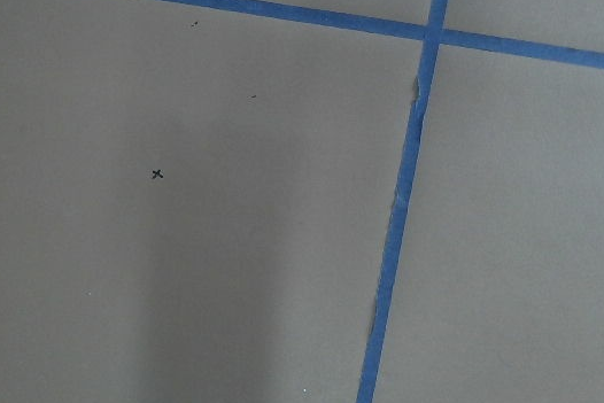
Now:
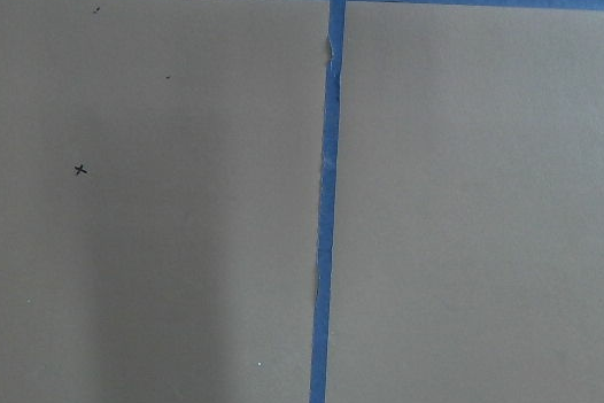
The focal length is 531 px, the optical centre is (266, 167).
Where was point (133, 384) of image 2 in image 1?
[179, 390]
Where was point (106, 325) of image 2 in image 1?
[160, 328]
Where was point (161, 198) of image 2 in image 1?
[231, 212]
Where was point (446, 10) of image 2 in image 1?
[540, 65]
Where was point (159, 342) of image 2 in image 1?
[209, 353]
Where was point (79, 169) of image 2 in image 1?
[156, 173]
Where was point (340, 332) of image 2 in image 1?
[390, 371]
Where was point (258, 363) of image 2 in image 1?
[304, 389]
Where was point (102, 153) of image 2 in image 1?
[181, 161]
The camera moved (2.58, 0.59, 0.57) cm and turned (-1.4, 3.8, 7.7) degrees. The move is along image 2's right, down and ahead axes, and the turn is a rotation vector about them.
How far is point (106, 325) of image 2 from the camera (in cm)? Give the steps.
Match in image 1: (160, 328)
Lens distortion: small
With the camera's turn undone = (160, 328) rotated by (1.4, -3.8, -7.7) degrees = (146, 331)
Shift in x = 146 - 106 = 40 px
Pixels from centre = 146 - 266 = -120 px
Depth = (focal length * move right - pixels from centre * move ahead) / shift = (531 * 2.58 - (-120) * 0.57) / 40 = (1369.98 - (-68.4)) / 40 = 1438.38 / 40 = 36.0 cm
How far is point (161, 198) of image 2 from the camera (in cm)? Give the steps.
Match in image 1: (231, 212)
Lens distortion: small
With the camera's turn undone = (231, 212) rotated by (1.4, -3.8, -7.7) degrees = (201, 206)
Shift in x = 201 - 161 = 40 px
Pixels from centre = 201 - 266 = -65 px
Depth = (focal length * move right - pixels from centre * move ahead) / shift = (531 * 2.58 - (-65) * 0.57) / 40 = (1369.98 - (-37.05)) / 40 = 1407.03 / 40 = 35.2 cm
